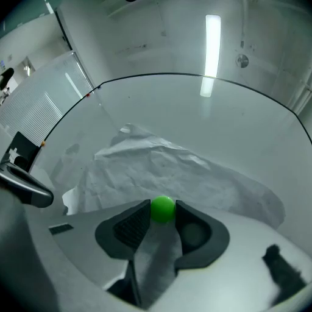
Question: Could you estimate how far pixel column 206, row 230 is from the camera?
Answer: 4.6 centimeters

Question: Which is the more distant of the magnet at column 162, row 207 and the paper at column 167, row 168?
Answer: the paper

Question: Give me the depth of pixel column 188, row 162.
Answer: 12.6 centimeters

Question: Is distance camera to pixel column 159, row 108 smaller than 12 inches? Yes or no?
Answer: yes

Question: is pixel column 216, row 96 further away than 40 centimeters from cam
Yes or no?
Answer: no

